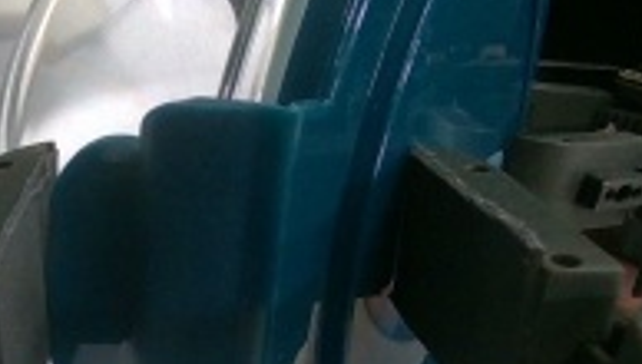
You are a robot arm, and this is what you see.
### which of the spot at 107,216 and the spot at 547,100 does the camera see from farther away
the spot at 547,100

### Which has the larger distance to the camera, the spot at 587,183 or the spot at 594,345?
the spot at 587,183

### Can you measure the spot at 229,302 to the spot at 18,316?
2.7 centimetres

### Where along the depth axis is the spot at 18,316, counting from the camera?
8.2 centimetres

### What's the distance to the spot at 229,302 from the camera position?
9.3 centimetres

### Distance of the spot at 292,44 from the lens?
9.7 centimetres

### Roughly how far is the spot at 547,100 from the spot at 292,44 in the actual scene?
17.3 centimetres

